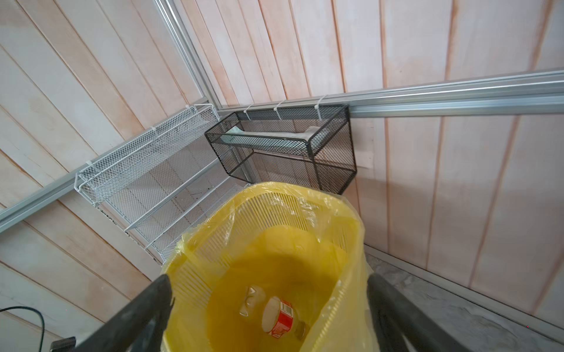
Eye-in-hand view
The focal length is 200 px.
Between the point at (x=52, y=245) and the point at (x=355, y=84), which is at greater depth?
The point at (x=52, y=245)
The red label at (x=282, y=318) is how far from the camera? A rough figure will do. Spell it out.
Thirty-nine centimetres
What's the z-distance of the point at (x=195, y=272) from the camera? A rough figure will do. Spell it out.
Thirty-two centimetres
Depth to the point at (x=214, y=221), please. A rough figure will do. Spell it out.
Thirty-five centimetres
The point at (x=234, y=255) is how far from the red label at (x=282, y=318)? A rough figure will do. Spell it out.
Fifteen centimetres
How far away from the viewer does the point at (x=234, y=255) sit? A rough figure will do. Spell it out.
Thirty-eight centimetres
